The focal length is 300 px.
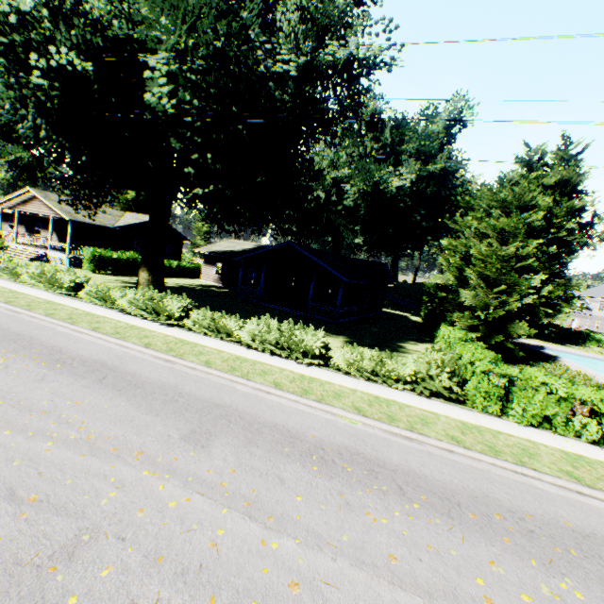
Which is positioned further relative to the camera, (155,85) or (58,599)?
(155,85)

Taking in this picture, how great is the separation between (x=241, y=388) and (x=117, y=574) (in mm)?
5748

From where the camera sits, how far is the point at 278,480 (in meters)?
5.66

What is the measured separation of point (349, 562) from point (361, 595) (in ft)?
1.37

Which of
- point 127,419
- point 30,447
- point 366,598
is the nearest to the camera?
point 366,598

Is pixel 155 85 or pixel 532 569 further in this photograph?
pixel 155 85

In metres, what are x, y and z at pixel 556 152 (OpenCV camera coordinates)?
(30.95, -18.20, 36.75)

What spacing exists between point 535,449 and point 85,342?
14.8m

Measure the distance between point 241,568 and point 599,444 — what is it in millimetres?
11443

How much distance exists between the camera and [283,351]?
12.7 metres

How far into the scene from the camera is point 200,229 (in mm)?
76375

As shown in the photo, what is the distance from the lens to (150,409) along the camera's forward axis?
23.9ft

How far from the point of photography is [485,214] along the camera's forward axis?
2347 cm

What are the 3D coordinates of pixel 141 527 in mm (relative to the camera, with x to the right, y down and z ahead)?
(-2279, 3188, 4277)

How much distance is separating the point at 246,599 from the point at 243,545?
2.30ft

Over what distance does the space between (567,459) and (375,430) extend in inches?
211

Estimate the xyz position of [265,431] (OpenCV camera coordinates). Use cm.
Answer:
(-87, 310, 721)

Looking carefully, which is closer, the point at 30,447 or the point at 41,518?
the point at 41,518

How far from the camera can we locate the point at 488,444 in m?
8.28

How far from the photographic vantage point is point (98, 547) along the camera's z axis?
153 inches

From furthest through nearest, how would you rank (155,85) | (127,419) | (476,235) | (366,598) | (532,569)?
(476,235) > (155,85) > (127,419) > (532,569) > (366,598)

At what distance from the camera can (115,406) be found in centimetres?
714

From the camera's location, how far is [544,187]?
36.5m
